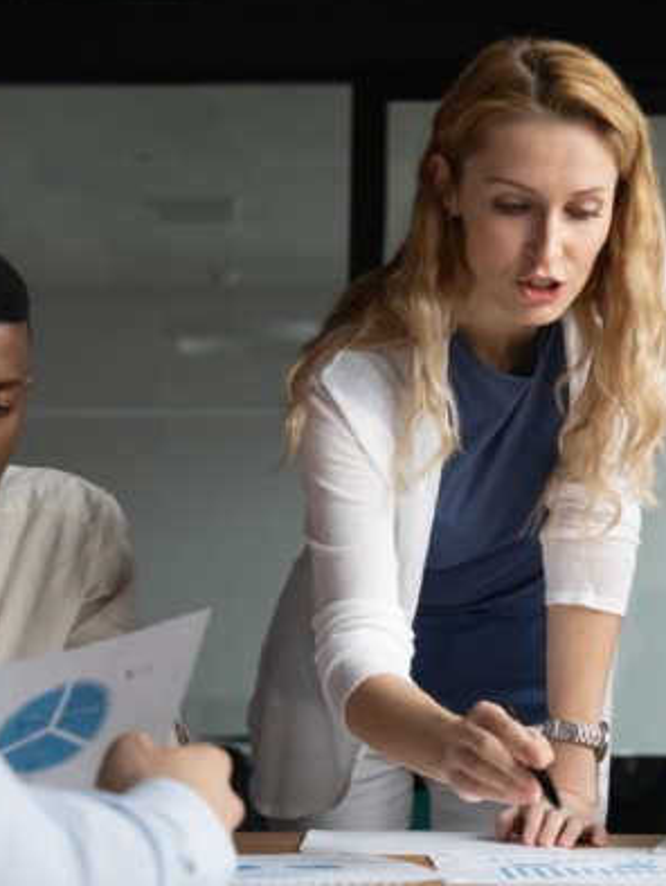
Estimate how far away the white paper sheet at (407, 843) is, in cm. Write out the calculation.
Edge pixels: (300, 843), (512, 843)
Physical size ≈ 20.3 cm
Apparent size = 512 − 300 = 212 px
Focal length ≈ 1570 px
Depth = focal length × physical size / apparent size = 1570 × 20.3 / 212 = 150.3 cm
